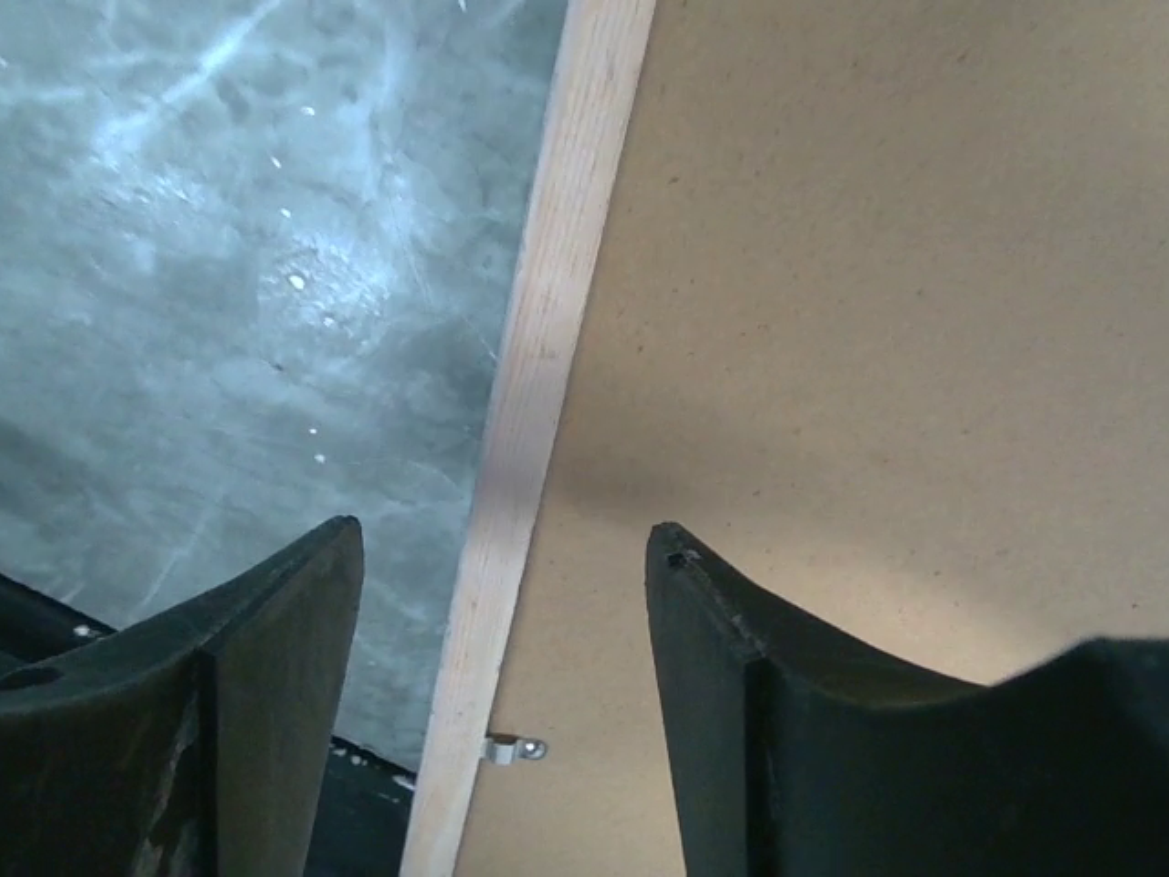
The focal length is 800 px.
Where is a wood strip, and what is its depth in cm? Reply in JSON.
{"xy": [590, 86], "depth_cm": 14.7}
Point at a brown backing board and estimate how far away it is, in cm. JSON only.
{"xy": [936, 364], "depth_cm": 18.6}
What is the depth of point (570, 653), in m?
0.222
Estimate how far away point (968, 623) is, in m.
0.217
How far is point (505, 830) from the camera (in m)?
0.253
